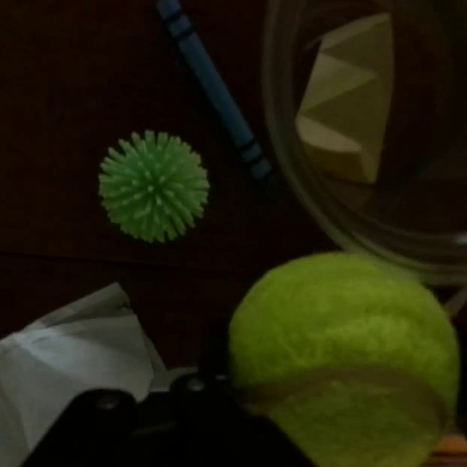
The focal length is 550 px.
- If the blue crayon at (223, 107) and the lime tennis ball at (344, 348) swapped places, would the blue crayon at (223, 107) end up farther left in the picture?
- no
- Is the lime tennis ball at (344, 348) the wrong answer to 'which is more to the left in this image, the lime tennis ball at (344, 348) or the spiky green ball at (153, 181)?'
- yes
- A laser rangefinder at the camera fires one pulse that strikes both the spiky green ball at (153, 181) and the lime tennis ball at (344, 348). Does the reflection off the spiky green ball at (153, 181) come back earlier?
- no
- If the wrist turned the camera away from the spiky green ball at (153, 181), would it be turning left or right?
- right
